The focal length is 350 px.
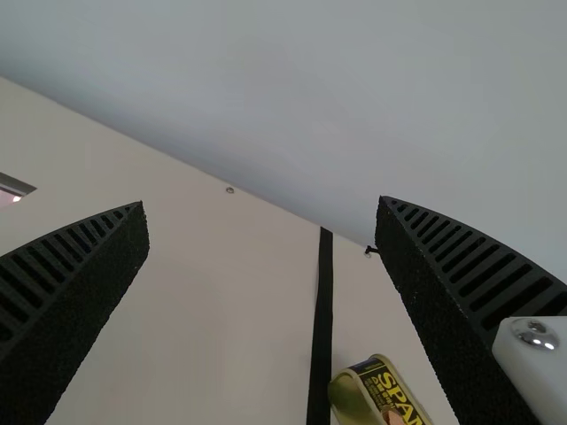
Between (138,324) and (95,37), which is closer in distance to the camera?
(138,324)

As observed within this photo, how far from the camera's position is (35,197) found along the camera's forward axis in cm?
38.5

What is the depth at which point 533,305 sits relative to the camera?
67 millimetres

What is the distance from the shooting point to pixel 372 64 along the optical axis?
515mm

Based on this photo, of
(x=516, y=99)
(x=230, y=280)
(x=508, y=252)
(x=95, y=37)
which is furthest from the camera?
(x=95, y=37)

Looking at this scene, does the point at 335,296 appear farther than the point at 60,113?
No

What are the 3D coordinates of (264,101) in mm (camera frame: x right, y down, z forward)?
(-32, -179, 563)

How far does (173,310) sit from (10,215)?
19.4 centimetres

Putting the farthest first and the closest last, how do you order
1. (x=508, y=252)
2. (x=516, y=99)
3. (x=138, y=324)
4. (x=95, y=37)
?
1. (x=95, y=37)
2. (x=516, y=99)
3. (x=138, y=324)
4. (x=508, y=252)

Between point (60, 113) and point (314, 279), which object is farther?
point (60, 113)

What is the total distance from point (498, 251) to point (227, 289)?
0.35 metres

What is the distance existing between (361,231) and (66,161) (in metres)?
0.49

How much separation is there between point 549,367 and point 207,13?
1.898ft

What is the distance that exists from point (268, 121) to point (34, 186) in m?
0.34

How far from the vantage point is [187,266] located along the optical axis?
400 millimetres

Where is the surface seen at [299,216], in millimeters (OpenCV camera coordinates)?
(29, 8, 655)

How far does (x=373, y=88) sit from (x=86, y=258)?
52.4 centimetres

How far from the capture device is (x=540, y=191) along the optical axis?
572 millimetres

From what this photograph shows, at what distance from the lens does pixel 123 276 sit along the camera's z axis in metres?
0.10

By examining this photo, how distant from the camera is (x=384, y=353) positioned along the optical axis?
0.42m

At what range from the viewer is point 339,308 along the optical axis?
0.45 metres

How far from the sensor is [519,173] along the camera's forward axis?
1.846 ft

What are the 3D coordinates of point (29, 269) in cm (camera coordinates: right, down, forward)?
(-5.8, 1.3, 7.9)
